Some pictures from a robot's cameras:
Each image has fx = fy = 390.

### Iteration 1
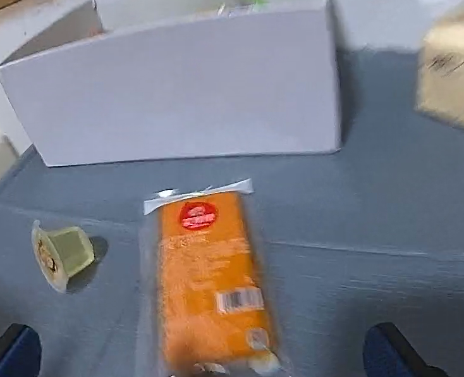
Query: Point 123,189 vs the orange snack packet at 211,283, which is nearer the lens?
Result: The orange snack packet at 211,283.
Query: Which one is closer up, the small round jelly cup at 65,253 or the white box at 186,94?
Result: The small round jelly cup.
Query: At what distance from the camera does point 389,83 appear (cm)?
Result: 36.7 cm.
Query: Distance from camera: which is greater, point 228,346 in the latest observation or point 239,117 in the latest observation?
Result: Point 239,117 in the latest observation.

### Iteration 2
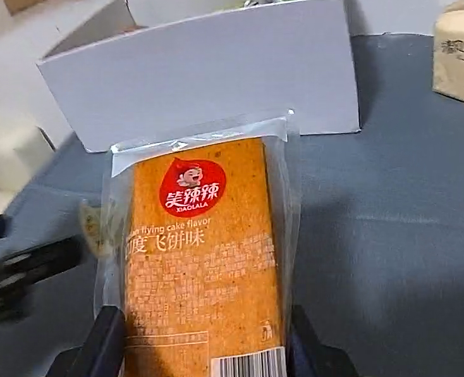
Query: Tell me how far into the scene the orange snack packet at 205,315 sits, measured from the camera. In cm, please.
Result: 11.6 cm.

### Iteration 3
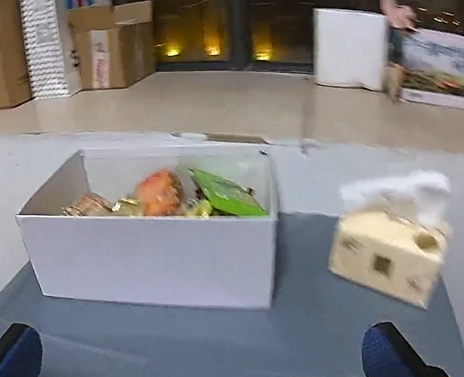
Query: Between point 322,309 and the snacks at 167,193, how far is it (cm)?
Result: 23.0 cm.
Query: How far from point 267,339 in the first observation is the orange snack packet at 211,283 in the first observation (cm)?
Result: 4.6 cm.
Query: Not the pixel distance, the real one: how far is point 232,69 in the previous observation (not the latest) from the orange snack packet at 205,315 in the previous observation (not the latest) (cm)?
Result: 22.7 cm.
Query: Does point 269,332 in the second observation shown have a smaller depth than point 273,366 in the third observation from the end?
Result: Yes.
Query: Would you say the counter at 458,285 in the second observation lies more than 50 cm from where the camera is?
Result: No.
